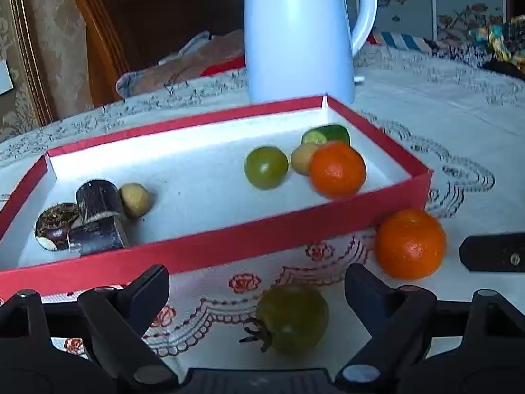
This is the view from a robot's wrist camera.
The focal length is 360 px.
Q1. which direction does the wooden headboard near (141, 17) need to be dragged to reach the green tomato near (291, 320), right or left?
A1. right

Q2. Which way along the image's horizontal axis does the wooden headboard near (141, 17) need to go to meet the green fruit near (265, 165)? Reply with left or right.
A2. right

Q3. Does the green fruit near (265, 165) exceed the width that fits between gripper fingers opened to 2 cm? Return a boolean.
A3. True

